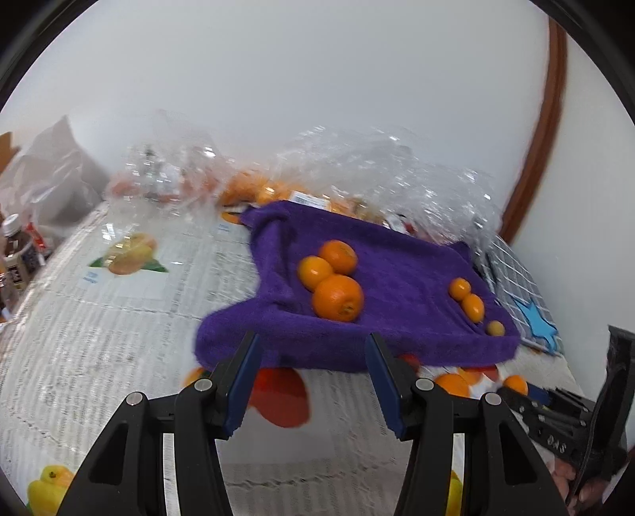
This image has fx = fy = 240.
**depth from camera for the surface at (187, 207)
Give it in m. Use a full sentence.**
In camera coordinates, the surface at (187, 207) has a depth of 0.26 m.

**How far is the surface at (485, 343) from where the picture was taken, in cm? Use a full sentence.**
The camera sees the surface at (485, 343) at a depth of 21 cm.

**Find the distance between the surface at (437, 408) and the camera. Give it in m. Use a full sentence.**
From where the picture was taken, the surface at (437, 408) is about 0.06 m away.

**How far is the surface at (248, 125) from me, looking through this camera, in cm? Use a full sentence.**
The estimated depth of the surface at (248, 125) from the camera is 37 cm.

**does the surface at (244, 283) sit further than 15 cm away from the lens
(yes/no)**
Yes.

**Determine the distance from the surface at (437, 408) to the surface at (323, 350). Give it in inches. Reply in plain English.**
Straight-line distance, the surface at (437, 408) to the surface at (323, 350): 4 in.

